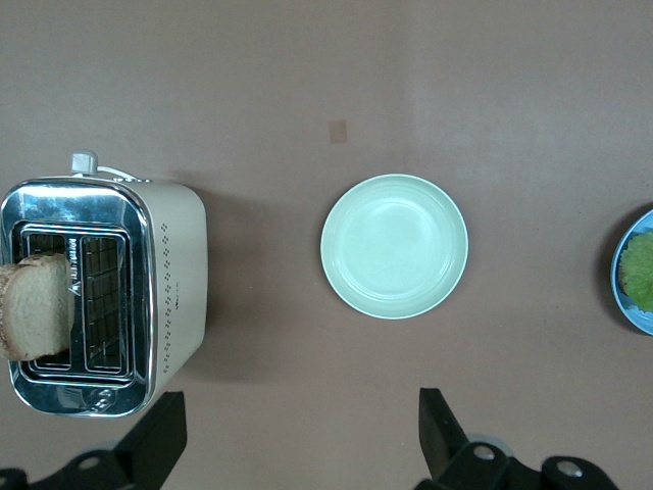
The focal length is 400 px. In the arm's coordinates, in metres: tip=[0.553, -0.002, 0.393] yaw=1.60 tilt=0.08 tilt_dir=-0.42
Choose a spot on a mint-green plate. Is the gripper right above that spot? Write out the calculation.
Mint-green plate: at (395, 232)
Going straight down, the gripper lands at: (331, 249)
Error right in the picture ~ 0.088 m
Error up in the picture ~ 0.021 m
Picture right, in the arm's axes = (cos(yaw), sin(yaw)) = (cos(1.60), sin(1.60)) = (-0.029, 1.000)
Picture up, in the arm's axes = (-sin(yaw), cos(yaw)) = (-1.000, -0.029)
Move = error right * picture right + error up * picture up = 0.088 * (-0.029, 1.000) + 0.021 * (-1.000, -0.029) = (-0.024, 0.087) m
New position = tip + move = (0.553, -0.002) + (-0.024, 0.087) = (0.529, 0.085) m
Length of the move = sqrt((-0.024)**2 + 0.087**2) = 0.090 m
Lined up (within 0.02 m)? 0.090 >= 0.02, so no
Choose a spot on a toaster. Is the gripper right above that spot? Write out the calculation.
Toaster: at (130, 234)
Going straight down, the gripper lands at: (331, 249)
Error right in the picture ~ -0.189 m
Error up in the picture ~ 0.046 m
Picture right, in the arm's axes = (cos(yaw), sin(yaw)) = (cos(1.60), sin(1.60)) = (-0.029, 1.000)
Picture up, in the arm's axes = (-sin(yaw), cos(yaw)) = (-1.000, -0.029)
Move = error right * picture right + error up * picture up = -0.189 * (-0.029, 1.000) + 0.046 * (-1.000, -0.029) = (-0.041, -0.190) m
New position = tip + move = (0.553, -0.002) + (-0.041, -0.190) = (0.512, -0.192) m
Length of the move = sqrt((-0.041)**2 + (-0.190)**2) = 0.194 m
Lined up (within 0.02 m)? 0.194 >= 0.02, so no
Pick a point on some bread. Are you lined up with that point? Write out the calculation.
Bread: at (35, 296)
Going straight down, the gripper lands at: (331, 249)
Error right in the picture ~ -0.277 m
Error up in the picture ~ -0.010 m
Picture right, in the arm's axes = (cos(yaw), sin(yaw)) = (cos(1.60), sin(1.60)) = (-0.029, 1.000)
Picture up, in the arm's axes = (-sin(yaw), cos(yaw)) = (-1.000, -0.029)
Move = error right * picture right + error up * picture up = -0.277 * (-0.029, 1.000) + (-0.010) * (-1.000, -0.029) = (0.018, -0.277) m
New position = tip + move = (0.553, -0.002) + (0.018, -0.277) = (0.571, -0.279) m
Length of the move = sqrt(0.018**2 + (-0.277)**2) = 0.278 m
Lined up (within 0.02 m)? 0.278 >= 0.02, so no
